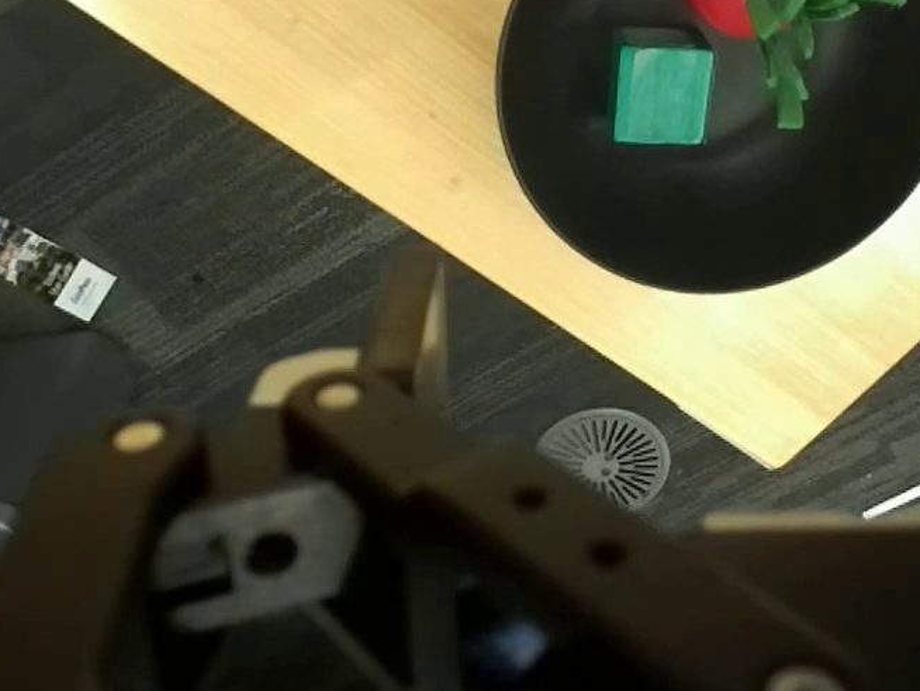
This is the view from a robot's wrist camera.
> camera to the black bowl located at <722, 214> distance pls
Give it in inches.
17.0 in.
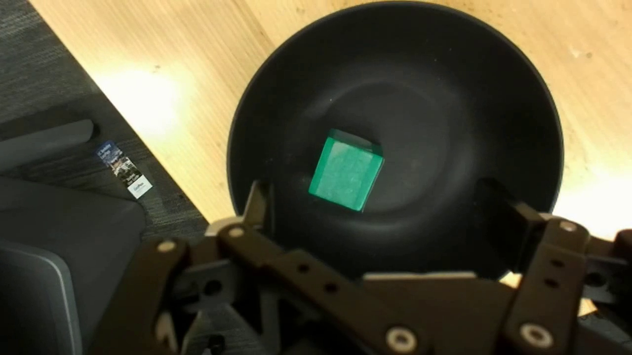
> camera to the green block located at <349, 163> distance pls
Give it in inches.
9.1 in.
